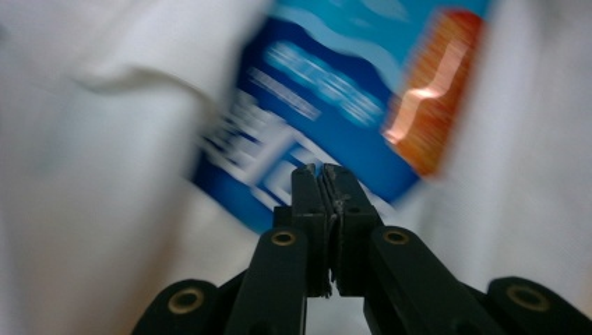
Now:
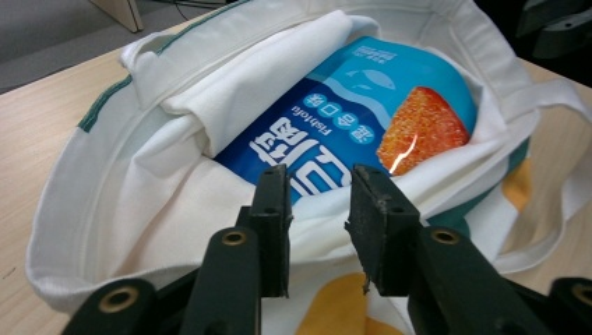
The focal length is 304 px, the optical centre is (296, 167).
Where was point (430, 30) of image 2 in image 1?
out of view
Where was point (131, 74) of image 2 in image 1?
out of view
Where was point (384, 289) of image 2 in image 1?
on the gripper
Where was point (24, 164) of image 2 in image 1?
out of view
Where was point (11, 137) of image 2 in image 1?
out of view
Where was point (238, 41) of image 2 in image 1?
out of view
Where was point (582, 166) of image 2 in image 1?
out of view
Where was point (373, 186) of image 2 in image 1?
on the gripper
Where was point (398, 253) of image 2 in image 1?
on the gripper
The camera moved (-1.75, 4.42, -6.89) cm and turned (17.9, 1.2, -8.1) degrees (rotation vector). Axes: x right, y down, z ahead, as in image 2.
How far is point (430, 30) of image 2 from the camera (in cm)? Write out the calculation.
In image 1: out of view, so can't triangulate
Depth by eye ≈ 28.3 cm
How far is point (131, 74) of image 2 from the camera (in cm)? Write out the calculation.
In image 1: out of view, so can't triangulate
Depth by eye ≈ 16.8 cm
